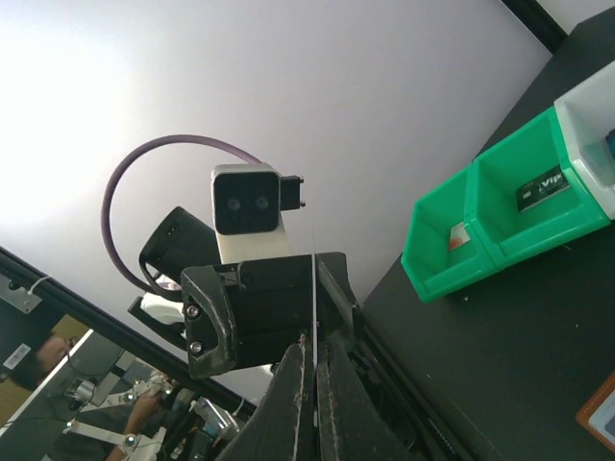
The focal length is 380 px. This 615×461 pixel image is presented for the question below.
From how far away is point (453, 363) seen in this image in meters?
0.450

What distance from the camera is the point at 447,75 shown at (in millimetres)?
781

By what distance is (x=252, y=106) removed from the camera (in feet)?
2.403

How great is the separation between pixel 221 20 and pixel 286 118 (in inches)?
8.49

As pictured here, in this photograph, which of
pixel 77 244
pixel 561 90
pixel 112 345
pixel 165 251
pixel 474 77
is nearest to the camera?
pixel 165 251

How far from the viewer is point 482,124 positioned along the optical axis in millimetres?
806

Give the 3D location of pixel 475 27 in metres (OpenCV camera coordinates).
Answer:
(0.358, -0.427, 0.777)

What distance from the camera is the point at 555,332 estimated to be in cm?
36.3

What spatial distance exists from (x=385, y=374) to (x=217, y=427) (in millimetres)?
551

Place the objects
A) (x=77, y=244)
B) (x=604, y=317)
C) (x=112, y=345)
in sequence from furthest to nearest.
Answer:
(x=112, y=345), (x=77, y=244), (x=604, y=317)

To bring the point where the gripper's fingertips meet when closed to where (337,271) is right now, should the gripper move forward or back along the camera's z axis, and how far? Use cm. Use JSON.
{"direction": "forward", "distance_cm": 13.0}

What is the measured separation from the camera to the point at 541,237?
0.404 metres

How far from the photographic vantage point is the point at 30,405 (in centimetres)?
80.6

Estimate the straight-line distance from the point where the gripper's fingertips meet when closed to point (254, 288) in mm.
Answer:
144

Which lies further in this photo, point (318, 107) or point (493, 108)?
point (493, 108)

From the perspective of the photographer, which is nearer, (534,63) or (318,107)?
(318,107)

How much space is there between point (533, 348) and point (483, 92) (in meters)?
0.613

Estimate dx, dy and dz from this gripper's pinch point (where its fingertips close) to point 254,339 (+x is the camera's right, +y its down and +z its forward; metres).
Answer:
(-0.033, 0.032, 0.133)

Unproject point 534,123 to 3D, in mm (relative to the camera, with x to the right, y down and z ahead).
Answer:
(297, -139, 478)

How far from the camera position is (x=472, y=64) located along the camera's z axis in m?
0.786

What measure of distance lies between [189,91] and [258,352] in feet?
2.032

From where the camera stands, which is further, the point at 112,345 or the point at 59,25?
the point at 112,345

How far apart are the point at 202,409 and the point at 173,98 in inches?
28.02

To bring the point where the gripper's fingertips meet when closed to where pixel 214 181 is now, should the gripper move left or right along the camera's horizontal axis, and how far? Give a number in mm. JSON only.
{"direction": "left", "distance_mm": 58}

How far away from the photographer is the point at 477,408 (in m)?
0.383

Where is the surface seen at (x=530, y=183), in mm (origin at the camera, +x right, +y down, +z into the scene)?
(321, -68, 526)

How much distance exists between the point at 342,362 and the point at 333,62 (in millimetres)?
761
